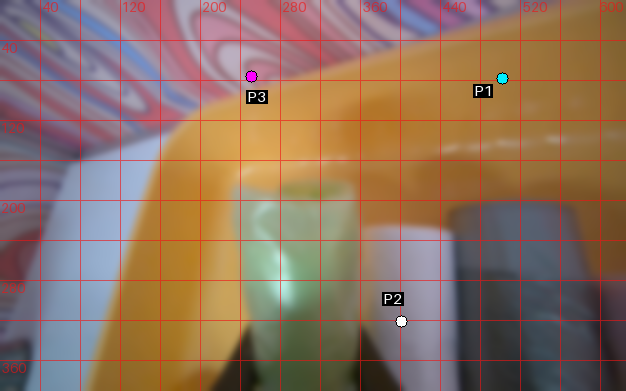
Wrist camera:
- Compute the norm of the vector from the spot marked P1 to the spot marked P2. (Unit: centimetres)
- 12.1 centimeters.
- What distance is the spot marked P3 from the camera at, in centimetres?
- 27.4 centimeters.
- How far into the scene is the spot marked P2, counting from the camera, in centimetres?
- 10.3 centimeters.
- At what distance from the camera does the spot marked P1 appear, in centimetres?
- 10.8 centimeters.
